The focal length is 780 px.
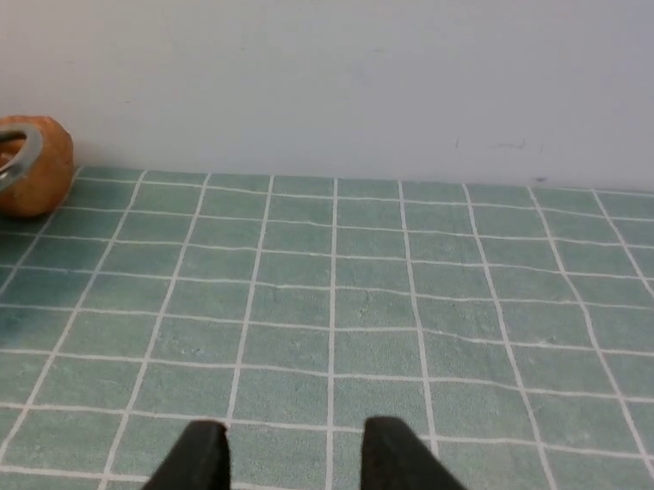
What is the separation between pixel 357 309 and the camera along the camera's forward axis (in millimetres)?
434

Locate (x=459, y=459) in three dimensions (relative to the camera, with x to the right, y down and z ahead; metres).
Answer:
(0.057, 0.092, 0.336)

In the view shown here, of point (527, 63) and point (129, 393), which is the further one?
point (527, 63)

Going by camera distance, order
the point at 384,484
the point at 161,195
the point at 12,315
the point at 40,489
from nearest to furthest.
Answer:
the point at 384,484 → the point at 40,489 → the point at 12,315 → the point at 161,195

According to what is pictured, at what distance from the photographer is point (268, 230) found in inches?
19.90

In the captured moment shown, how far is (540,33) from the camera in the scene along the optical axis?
1.679 feet

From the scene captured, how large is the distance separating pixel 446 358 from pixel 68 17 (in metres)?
0.333

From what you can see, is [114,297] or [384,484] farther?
[114,297]

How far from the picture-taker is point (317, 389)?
14.63 inches

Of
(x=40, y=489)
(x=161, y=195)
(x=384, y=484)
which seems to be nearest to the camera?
(x=384, y=484)

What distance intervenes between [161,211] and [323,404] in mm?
213

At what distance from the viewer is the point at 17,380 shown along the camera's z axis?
36.3 centimetres

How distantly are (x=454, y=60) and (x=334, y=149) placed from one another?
0.331ft

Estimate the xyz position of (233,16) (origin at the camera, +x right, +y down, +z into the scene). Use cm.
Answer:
(-6.1, -14.8, 51.1)

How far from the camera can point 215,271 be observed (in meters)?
0.459

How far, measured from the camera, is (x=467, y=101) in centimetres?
53.7

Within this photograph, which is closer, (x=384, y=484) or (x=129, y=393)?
(x=384, y=484)

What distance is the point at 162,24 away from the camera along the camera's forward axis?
0.515 metres

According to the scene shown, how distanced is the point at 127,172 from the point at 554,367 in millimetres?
334

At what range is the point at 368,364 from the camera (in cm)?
39.1

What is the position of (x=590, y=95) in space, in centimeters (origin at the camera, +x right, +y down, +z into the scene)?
(17.2, -9.8, 53.3)

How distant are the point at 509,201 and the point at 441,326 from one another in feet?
0.531

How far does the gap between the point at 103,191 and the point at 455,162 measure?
24.9 centimetres
